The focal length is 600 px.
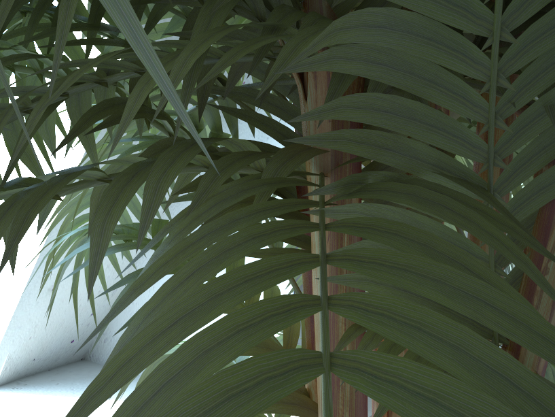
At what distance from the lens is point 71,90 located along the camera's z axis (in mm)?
288

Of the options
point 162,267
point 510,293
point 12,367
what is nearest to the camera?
point 510,293

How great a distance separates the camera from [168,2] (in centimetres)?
35

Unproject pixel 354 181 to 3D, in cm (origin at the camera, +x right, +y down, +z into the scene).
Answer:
(3, -1, 24)

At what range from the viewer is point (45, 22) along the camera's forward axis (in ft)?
1.47

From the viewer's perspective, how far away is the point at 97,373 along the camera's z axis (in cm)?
226

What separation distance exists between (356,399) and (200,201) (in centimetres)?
14

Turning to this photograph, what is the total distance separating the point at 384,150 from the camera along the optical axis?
0.25 metres

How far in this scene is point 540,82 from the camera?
23 centimetres

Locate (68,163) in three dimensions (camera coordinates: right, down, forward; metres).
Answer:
(-0.60, -0.13, 1.72)

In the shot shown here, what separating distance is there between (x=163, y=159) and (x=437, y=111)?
4.8 inches

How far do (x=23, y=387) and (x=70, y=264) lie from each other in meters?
0.52

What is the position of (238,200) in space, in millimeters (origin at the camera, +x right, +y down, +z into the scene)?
(-16, -3, 248)

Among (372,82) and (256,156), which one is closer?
(372,82)

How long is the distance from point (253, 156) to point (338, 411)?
142mm

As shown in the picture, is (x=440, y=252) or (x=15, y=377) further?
(x=15, y=377)

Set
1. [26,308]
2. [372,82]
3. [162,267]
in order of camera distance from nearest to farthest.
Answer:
[162,267] → [372,82] → [26,308]

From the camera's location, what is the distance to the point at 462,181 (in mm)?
251

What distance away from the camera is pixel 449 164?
0.25m

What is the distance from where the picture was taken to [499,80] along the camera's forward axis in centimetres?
22

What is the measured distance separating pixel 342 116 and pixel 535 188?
94 mm

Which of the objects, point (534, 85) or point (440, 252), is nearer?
point (440, 252)

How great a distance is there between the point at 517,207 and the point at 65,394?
2067 mm
